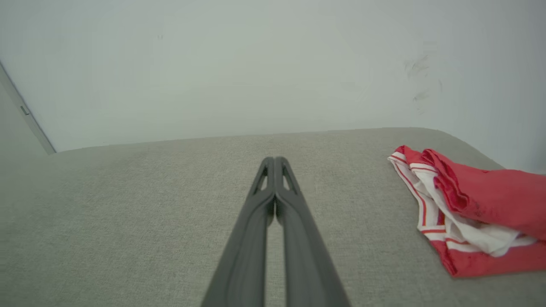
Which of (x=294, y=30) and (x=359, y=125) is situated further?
(x=359, y=125)

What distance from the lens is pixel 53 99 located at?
2.466 feet

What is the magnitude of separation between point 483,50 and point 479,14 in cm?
9.2

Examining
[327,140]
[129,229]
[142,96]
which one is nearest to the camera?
[129,229]

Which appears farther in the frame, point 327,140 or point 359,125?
point 359,125

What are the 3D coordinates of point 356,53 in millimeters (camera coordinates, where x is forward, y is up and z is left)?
(570, 271, -236)

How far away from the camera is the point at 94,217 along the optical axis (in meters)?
0.298

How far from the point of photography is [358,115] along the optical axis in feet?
2.137

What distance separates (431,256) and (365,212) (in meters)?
0.077

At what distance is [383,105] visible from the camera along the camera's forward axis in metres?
0.628

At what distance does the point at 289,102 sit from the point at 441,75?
436 mm

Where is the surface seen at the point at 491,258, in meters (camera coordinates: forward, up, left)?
(0.186, -0.103, -0.211)

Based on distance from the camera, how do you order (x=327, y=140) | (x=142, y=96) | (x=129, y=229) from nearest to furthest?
(x=129, y=229) < (x=327, y=140) < (x=142, y=96)

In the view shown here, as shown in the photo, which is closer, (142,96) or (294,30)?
(294,30)

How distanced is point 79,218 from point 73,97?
27.28 inches

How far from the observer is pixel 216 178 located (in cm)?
34.8

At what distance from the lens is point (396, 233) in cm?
23.1

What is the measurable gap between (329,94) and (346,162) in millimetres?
337

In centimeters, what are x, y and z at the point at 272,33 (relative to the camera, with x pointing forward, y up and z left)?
(57.0, 32.4, -0.4)

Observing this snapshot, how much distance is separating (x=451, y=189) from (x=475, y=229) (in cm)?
4.5

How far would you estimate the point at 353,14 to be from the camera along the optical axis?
52.8 cm

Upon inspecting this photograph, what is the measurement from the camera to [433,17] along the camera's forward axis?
0.509m

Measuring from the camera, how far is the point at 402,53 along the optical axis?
0.556 meters
